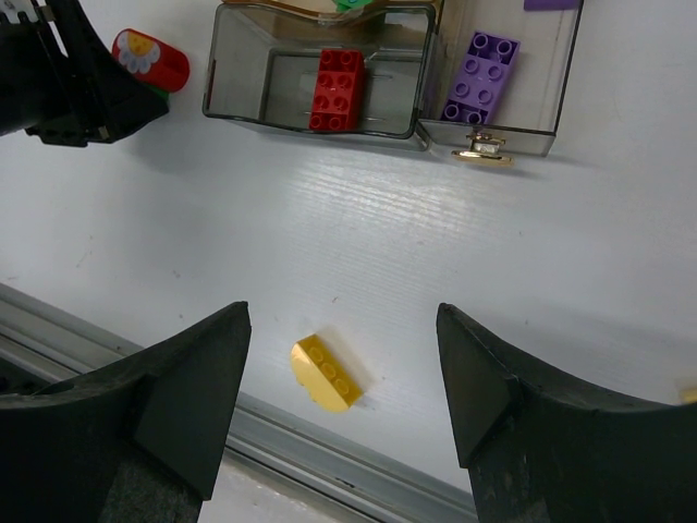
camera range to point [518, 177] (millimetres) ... 297
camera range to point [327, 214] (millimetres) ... 348
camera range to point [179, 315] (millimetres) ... 406
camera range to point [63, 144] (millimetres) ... 333
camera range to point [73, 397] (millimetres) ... 67
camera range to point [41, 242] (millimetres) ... 469
